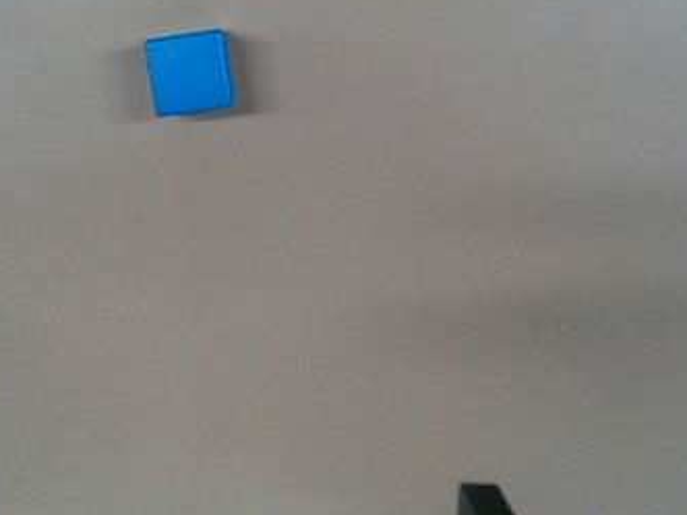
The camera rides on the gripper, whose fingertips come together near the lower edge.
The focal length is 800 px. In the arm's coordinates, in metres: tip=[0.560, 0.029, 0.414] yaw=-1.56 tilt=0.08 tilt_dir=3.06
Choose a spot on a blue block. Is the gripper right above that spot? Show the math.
Blue block: at (185, 63)
Spot straight below the gripper: (268, 181)
Error right in the image ≈ -0.050 m
Error up in the image ≈ 0.085 m
Image right, in the arm's axes = (cos(yaw), sin(yaw)) = (cos(-1.56), sin(-1.56)) = (0.011, -1.000)
Image up, in the arm's axes = (-sin(yaw), cos(yaw)) = (1.000, 0.011)
Move = error right × image right + error up × image up = -0.050 × (0.011, -1.000) + 0.085 × (1.000, 0.011) = (0.084, 0.051) m
New position = tip + move = (0.560, 0.029) + (0.084, 0.051) = (0.644, 0.080) m
Length of the move = √(0.084² + 0.051²) = 0.098 m
Lined up (within 0.02 m)? 0.098 ≥ 0.02, so no
